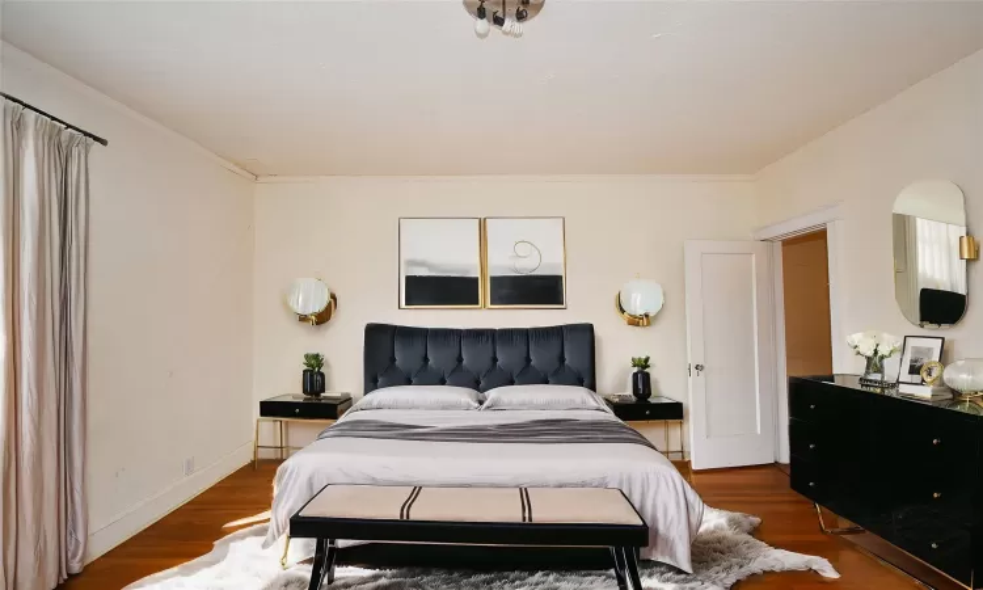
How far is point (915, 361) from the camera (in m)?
2.980
